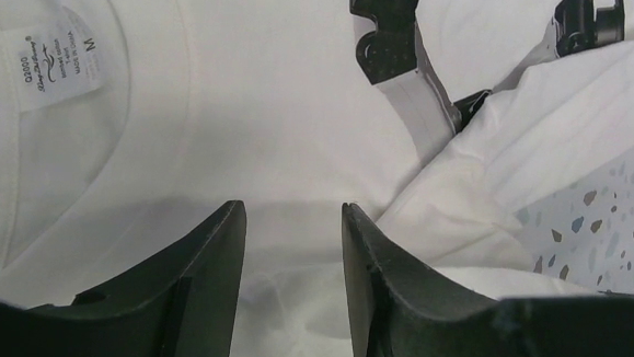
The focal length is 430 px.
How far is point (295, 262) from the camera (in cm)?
20.9
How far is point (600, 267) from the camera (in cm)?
37.8
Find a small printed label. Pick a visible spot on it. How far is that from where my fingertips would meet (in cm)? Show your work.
Where the fingertips would meet: at (292, 210), depth ~ 14.8 cm
Small printed label: at (59, 70), depth ~ 14.6 cm
Ahead = object depth - fingertip depth = 14.6 - 14.8 = -0.2 cm
Right of the fingertips ~ -8.0 cm
Down from the fingertips ~ -4.8 cm
Distance = sqrt(ahead**2 + right**2 + down**2) = sqrt((-0.2)**2 + (-8.0)**2 + (-4.8)**2) = 9.3 cm
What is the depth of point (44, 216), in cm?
15.3
